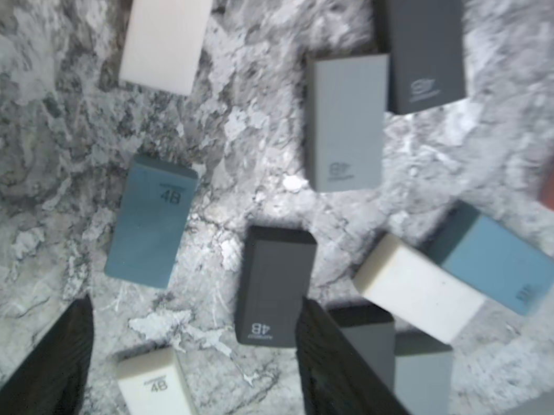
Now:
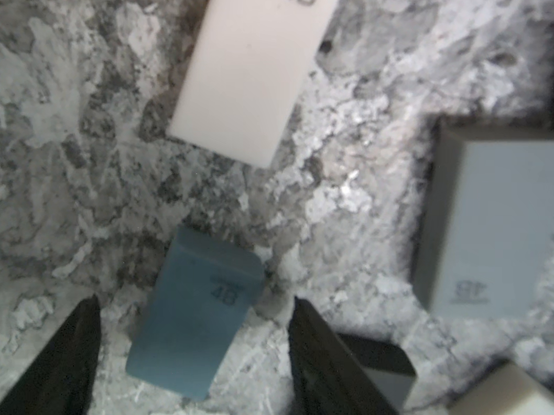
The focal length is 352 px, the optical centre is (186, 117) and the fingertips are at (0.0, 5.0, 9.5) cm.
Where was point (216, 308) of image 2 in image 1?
[165, 208]
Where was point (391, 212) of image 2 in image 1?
[285, 125]
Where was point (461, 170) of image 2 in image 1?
[316, 82]
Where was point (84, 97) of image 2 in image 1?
[57, 62]
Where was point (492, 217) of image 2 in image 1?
[343, 114]
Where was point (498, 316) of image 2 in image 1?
[366, 191]
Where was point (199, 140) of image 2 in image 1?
[140, 80]
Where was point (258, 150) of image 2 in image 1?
[181, 82]
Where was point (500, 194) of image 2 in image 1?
[344, 96]
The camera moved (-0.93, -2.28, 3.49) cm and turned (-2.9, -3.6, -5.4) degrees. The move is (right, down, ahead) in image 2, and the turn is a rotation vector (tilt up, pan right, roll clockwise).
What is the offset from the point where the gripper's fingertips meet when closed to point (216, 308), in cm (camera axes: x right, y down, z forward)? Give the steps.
Match in image 1: (165, 208)
Lens distortion: small
Without the rotation = (165, 208) rotated by (2.9, 3.6, 5.4) degrees = (180, 188)
Parallax in y = 188 - 308 = -120 px
Pixels from centre = 188 - 117 = 71 px
Depth = (focal length * move down - pixels from centre * move ahead) / parallax = (352 * (-2.28) - 71 * 3.49) / (-120) = (-802.56 - 247.79) / (-120) = -1050.35 / (-120) = 8.8 cm
Right of the camera ≈ 0.7 cm
Down from the camera ≈ 4.4 cm
Offset = (right, down, depth) - fingertips = (0.7, 4.4, 8.8) - (0.0, 5.0, 9.5) = (0.7, -0.6, -0.7) cm
Between the fingers? yes
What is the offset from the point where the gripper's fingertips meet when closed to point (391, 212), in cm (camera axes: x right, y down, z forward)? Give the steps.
Match in image 1: (285, 125)
Lens distortion: small
Without the rotation = (285, 125) rotated by (2.9, 3.6, 5.4) degrees = (309, 118)
Parallax in y = 118 - 212 = -94 px
Pixels from centre = 118 - 117 = 1 px
Depth = (focal length * move down - pixels from centre * move ahead) / parallax = (352 * (-2.28) - 1 * 3.49) / (-94) = (-802.56 - 3.49) / (-94) = -806.05 / (-94) = 8.6 cm
Right of the camera = (x - centre x) * depth / focal length = (391 - 186) * 8.6 / 352 = 5.0 cm
Down from the camera = (y - centre y) * depth / focal length = (212 - 117) * 8.6 / 352 = 2.3 cm
Offset = (right, down, depth) - fingertips = (5.0, 2.3, 8.6) - (0.0, 5.0, 9.5) = (5.0, -2.7, -0.9) cm
Between the fingers? no
